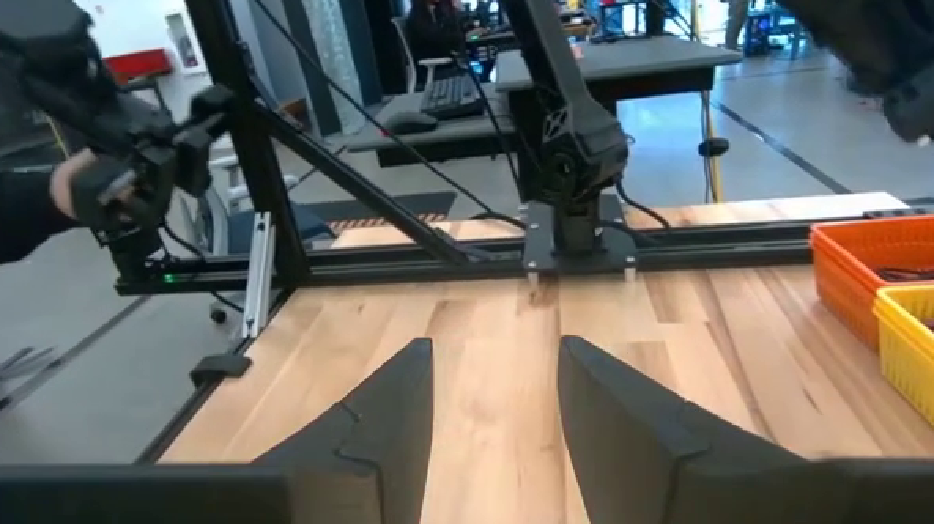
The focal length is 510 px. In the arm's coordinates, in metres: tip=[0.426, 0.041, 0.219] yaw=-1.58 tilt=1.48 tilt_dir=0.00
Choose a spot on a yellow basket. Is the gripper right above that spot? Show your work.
Yellow basket: at (919, 356)
Spot straight below the gripper: below the image
Gap right in the image ≈ 0.279 m
Gap up in the image ≈ 0.188 m
Image right, in the arm's axes = (cos(yaw), sin(yaw)) = (cos(-1.58), sin(-1.58)) = (-0.009, -1.000)
Image up, in the arm's axes = (-sin(yaw), cos(yaw)) = (1.000, -0.009)
Move = gap right × image right + gap up × image up = 0.279 × (-0.009, -1.000) + 0.188 × (1.000, -0.009) = (0.185, -0.281) m
Goal = tip + move = (0.426, 0.041) + (0.185, -0.281) = (0.611, -0.240) m
Length of the move = √(0.185² + (-0.281)²) = 0.336 m
Lined up (within 0.02 m)? 0.336 ≥ 0.02, so no
